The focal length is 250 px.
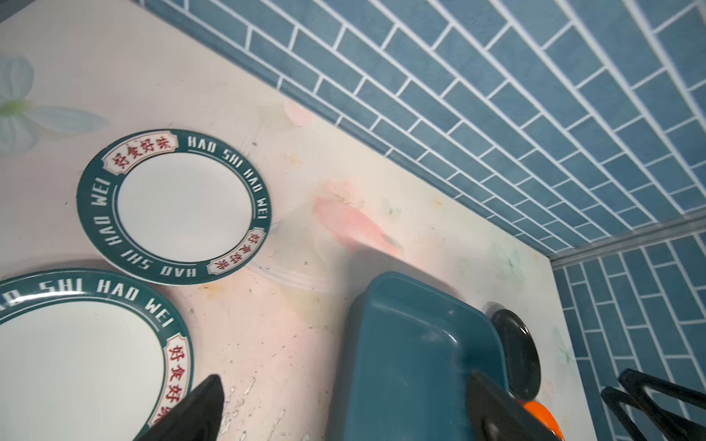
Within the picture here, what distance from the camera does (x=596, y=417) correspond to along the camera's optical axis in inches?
23.42

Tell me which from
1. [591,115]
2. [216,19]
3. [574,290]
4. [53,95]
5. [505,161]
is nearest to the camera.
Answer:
[53,95]

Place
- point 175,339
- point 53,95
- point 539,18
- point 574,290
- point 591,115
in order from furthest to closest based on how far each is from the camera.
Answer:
point 574,290
point 591,115
point 539,18
point 53,95
point 175,339

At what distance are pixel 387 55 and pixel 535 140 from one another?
12.53 inches

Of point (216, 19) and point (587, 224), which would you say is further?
point (587, 224)

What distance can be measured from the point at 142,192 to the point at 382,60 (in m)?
0.376

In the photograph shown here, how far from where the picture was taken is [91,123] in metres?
0.275

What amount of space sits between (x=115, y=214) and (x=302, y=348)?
0.240 meters

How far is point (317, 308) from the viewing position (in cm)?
32.6

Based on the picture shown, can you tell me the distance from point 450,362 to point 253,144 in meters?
0.442

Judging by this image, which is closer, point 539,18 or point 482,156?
point 539,18

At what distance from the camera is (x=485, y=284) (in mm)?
531

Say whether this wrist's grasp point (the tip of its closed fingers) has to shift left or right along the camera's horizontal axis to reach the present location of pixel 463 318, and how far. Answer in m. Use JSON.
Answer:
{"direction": "right", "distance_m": 0.182}

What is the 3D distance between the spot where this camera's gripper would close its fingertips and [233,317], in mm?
221

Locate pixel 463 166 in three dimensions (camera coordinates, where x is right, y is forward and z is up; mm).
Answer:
(263, 541, 151)

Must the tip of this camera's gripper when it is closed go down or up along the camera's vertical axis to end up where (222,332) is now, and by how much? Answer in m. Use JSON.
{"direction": "down", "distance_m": 0.041}

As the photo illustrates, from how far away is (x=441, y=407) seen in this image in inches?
14.27

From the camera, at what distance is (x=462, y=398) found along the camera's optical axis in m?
0.383

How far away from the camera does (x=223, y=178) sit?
12.83 inches

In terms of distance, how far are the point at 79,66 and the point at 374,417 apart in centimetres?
52.7

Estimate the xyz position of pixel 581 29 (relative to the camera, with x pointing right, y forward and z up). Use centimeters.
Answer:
(31.4, 32.8, 26.2)

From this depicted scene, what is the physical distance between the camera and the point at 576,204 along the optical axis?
0.584 m

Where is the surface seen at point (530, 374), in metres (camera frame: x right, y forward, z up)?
(0.363, 0.476, -0.240)

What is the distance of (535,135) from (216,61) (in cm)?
56.4

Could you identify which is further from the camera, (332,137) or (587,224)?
(587,224)

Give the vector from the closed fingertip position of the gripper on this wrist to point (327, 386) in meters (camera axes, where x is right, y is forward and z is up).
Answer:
(-0.019, 0.204, -0.112)

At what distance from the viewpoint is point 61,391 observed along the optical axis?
0.196 m
